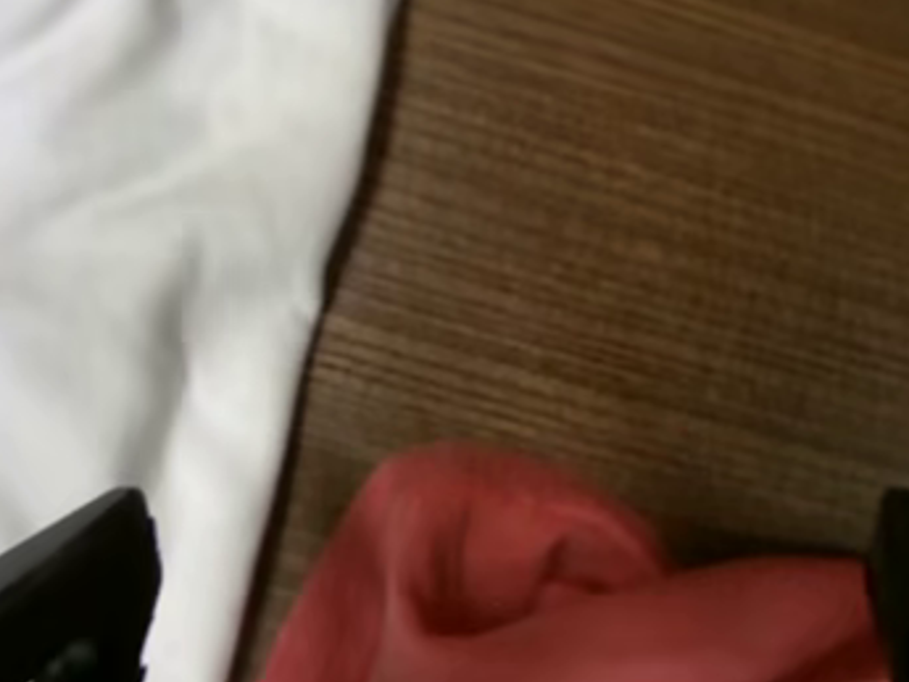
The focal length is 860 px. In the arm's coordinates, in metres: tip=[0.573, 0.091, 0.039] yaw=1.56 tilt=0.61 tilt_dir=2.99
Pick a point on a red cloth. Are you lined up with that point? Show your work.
Red cloth: pixel (494, 591)
Where the gripper would land if lowered vertically: (486, 474)
Error right in the image ≈ 0.001 m
Error up in the image ≈ -0.018 m
Image right, in the arm's axes = (cos(yaw), sin(yaw)) = (cos(1.56), sin(1.56)) = (0.011, 1.000)
Image up, in the arm's axes = (-sin(yaw), cos(yaw)) = (-1.000, 0.011)
Move = error right × image right + error up × image up = 0.001 × (0.011, 1.000) + (-0.018) × (-1.000, 0.011) = (0.018, 0.001) m
New position = tip + move = (0.573, 0.091) + (0.018, 0.001) = (0.591, 0.092) m
Length of the move = √(0.018² + 0.001²) = 0.018 m
Lined up (within 0.02 m)? 0.018 < 0.02, so yes
